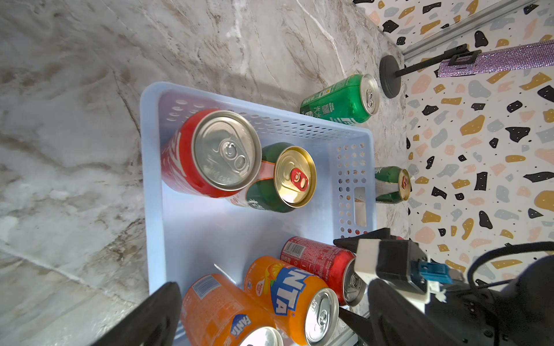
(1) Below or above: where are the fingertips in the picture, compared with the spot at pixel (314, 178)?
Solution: In the picture, the fingertips are below the spot at pixel (314, 178).
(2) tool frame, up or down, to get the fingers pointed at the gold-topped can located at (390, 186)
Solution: You'd move down.
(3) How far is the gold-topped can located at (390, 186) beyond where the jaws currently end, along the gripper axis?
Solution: Around 23.1 centimeters to go.
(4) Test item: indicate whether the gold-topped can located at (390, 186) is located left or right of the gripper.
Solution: Going by the photo, right.
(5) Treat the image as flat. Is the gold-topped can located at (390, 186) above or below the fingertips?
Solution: In the image, the gold-topped can located at (390, 186) is above the fingertips.
